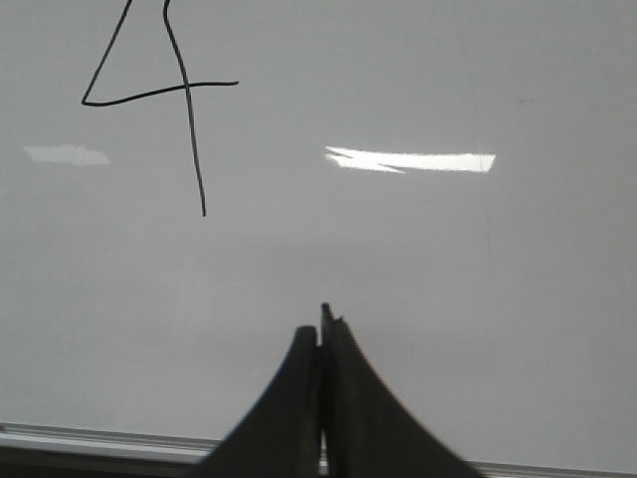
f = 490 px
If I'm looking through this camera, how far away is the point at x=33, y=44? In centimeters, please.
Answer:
35.8 cm
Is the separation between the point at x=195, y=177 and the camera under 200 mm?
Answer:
nope
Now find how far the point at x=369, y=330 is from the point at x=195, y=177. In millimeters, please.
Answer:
166 mm
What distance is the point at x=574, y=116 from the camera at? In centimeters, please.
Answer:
32.0 cm
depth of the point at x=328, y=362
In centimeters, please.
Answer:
9.4 cm
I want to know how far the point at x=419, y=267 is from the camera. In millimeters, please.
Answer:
341 mm
